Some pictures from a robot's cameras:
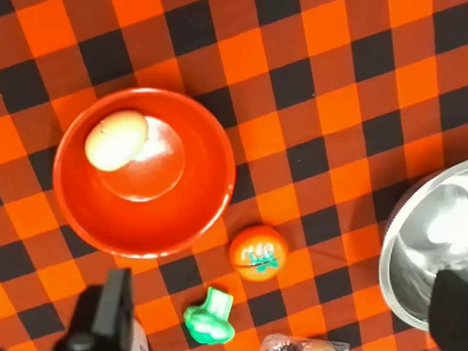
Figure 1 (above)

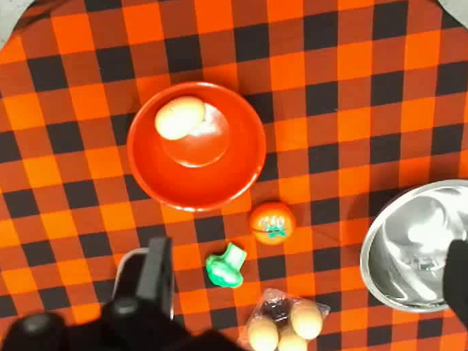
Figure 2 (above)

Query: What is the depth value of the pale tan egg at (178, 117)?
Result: 22.8 in.
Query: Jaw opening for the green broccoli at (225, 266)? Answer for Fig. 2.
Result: 2.0 in.
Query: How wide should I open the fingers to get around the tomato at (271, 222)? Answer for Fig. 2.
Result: 2.4 in.
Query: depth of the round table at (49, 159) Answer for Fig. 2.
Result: 25.5 in.
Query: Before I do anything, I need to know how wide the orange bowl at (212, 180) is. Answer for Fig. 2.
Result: 6.5 in.
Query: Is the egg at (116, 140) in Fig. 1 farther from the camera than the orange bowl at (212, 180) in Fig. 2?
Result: No.
